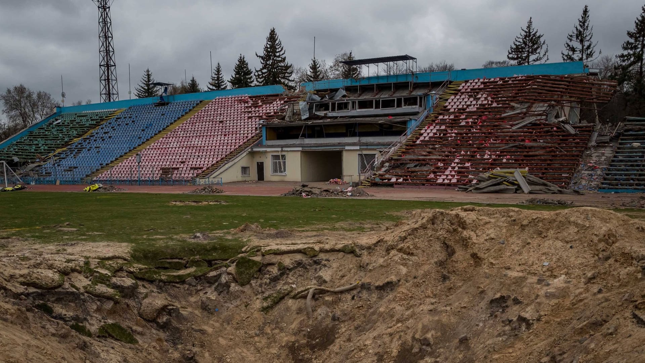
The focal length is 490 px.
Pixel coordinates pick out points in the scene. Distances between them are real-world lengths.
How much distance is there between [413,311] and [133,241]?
21.6 feet

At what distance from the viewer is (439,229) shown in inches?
376

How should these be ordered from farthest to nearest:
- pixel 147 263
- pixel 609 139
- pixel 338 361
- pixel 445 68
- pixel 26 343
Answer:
pixel 445 68
pixel 609 139
pixel 147 263
pixel 338 361
pixel 26 343

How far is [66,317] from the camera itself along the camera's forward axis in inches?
302

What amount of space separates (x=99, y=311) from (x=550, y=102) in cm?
3416

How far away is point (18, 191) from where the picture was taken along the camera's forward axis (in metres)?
32.5

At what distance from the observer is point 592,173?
27594mm

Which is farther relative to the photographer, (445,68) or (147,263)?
(445,68)

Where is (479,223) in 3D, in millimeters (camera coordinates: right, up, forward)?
(3003, -792, 9445)

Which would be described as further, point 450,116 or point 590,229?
point 450,116

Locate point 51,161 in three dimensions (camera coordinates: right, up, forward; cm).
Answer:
(-2586, 187, 4719)

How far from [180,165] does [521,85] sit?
2816 centimetres

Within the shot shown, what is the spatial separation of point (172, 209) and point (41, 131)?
45.5 m

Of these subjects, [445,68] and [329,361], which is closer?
[329,361]

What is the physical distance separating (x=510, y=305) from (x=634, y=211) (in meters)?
11.1

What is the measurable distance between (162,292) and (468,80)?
37.2 meters

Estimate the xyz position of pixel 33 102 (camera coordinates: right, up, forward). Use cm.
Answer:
(-4238, 1160, 7256)

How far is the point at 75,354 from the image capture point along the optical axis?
702 cm

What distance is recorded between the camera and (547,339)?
6.26 meters

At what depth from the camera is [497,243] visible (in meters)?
8.74

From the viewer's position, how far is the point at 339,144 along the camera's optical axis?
37812mm

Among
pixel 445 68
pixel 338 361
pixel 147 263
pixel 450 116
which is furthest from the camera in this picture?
pixel 445 68

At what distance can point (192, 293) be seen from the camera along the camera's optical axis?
31.6 feet
